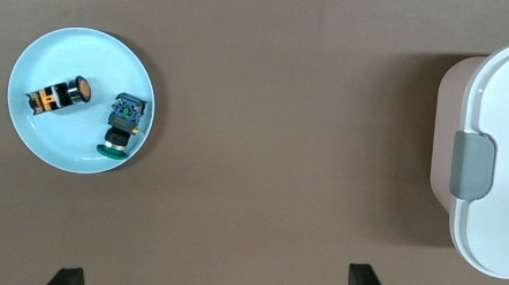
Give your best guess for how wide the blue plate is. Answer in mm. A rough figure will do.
187 mm.
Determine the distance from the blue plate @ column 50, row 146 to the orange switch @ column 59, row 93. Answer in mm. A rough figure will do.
86 mm.
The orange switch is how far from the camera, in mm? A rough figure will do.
534 mm.
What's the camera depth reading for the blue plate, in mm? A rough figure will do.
577 mm.
